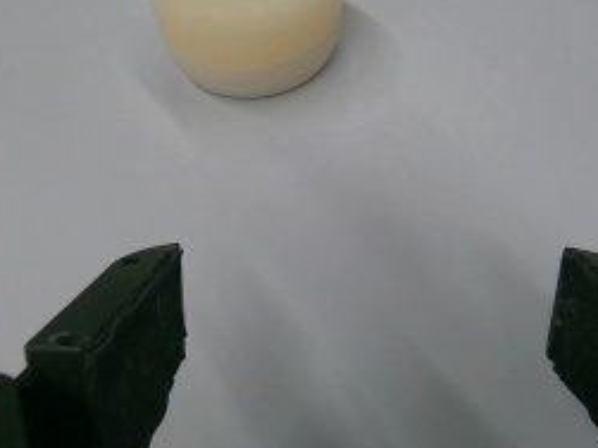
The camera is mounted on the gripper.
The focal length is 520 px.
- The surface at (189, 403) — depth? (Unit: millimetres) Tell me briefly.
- Maybe 131 mm.
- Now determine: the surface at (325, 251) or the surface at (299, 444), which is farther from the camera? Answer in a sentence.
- The more distant is the surface at (325, 251).
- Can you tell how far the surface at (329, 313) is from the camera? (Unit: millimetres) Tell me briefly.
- Somewhere near 139 mm.
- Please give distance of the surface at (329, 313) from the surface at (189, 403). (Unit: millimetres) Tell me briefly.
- Close to 43 mm.
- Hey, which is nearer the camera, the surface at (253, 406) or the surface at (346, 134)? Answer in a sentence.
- The surface at (253, 406) is nearer.
